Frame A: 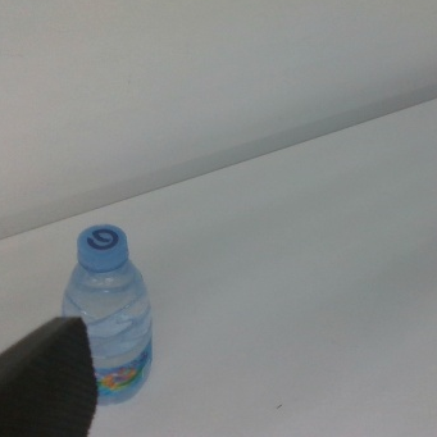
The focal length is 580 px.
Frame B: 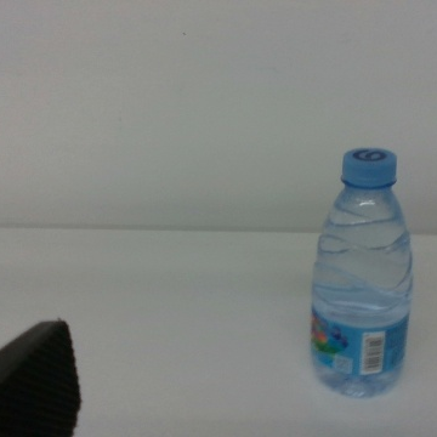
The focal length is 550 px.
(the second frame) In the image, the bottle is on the right.
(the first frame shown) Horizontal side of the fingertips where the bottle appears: left
